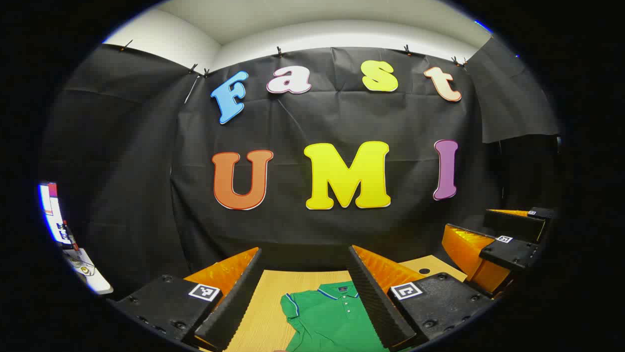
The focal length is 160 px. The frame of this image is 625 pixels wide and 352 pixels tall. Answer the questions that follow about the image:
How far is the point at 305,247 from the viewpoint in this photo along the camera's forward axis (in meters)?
0.572

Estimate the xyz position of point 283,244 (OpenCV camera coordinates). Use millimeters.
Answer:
(-113, 307, 574)

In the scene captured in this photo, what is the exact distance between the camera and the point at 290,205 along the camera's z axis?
589 mm

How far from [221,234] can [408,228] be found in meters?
0.816

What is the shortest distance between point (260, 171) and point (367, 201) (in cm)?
43.0

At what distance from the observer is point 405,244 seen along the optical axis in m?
0.557

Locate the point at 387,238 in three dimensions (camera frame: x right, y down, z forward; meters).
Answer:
(0.311, 0.288, 0.559)

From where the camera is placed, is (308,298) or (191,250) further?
(191,250)

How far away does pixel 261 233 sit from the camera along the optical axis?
1.899 feet

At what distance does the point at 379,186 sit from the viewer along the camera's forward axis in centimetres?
56.8

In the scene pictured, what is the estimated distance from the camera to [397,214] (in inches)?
22.11

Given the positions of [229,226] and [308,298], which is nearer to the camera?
[308,298]

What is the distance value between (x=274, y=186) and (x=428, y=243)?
0.789 metres

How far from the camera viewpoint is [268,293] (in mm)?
382

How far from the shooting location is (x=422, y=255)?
55.6cm

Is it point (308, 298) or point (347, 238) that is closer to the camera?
point (308, 298)

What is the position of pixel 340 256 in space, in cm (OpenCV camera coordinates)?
(11.6, 37.2, 56.8)

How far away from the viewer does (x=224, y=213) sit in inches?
23.24

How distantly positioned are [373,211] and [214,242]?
71.3 centimetres

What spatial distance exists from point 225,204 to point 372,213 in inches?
23.69

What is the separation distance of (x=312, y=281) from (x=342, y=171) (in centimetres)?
48.7
